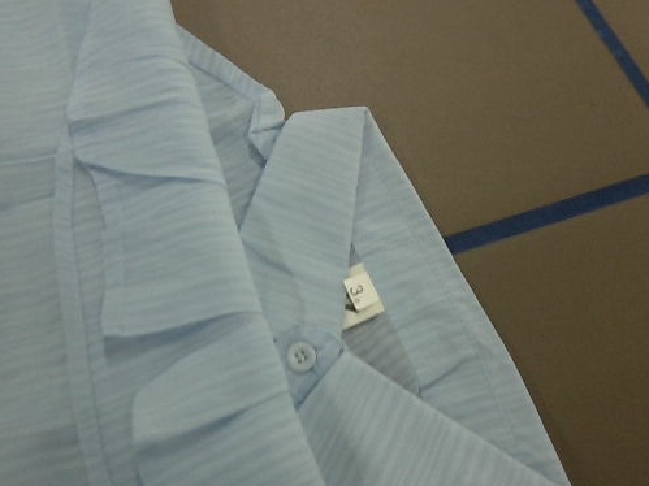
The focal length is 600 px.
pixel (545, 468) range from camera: 238 mm
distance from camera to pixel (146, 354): 246 mm
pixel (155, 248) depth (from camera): 268 mm
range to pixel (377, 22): 334 mm
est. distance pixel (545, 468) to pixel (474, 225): 109 mm
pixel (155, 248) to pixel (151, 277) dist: 14 mm
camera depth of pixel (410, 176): 294 mm
